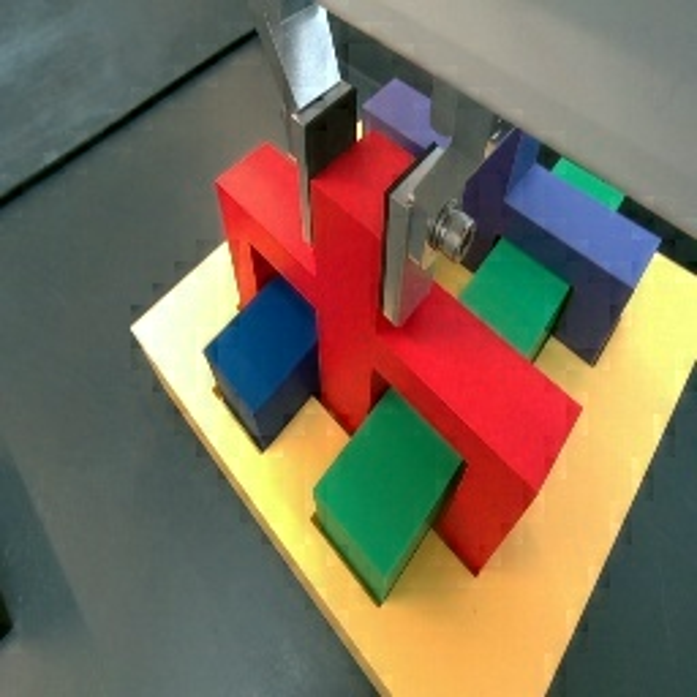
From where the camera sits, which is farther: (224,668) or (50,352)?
(50,352)

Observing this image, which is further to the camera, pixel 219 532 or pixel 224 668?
pixel 219 532

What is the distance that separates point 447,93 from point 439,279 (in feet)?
0.46

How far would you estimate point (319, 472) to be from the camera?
0.19m

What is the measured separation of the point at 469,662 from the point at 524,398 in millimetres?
80

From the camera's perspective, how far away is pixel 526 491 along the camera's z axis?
126 millimetres

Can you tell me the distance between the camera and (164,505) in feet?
0.81

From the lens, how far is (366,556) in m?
0.15

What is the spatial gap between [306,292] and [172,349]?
0.10 meters

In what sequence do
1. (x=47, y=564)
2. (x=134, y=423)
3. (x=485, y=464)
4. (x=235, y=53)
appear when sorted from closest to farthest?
(x=485, y=464) → (x=47, y=564) → (x=134, y=423) → (x=235, y=53)

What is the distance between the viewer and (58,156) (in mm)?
381

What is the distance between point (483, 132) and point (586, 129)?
3.5 centimetres

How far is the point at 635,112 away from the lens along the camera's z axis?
0.06 m

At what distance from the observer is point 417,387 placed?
0.473 feet

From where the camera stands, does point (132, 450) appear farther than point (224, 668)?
Yes

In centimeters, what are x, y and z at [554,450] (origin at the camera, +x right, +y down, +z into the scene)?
(6.5, 2.3, 12.9)

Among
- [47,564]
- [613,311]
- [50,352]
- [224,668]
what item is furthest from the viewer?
[50,352]

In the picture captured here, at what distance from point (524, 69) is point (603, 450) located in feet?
0.55

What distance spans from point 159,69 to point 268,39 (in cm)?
37.3

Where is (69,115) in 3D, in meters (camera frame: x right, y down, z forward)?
(-0.248, -0.160, 0.385)

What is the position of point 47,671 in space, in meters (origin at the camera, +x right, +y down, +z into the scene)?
(-0.148, 0.122, 0.212)

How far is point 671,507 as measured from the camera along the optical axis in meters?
0.23

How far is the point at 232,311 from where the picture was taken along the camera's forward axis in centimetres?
23.6
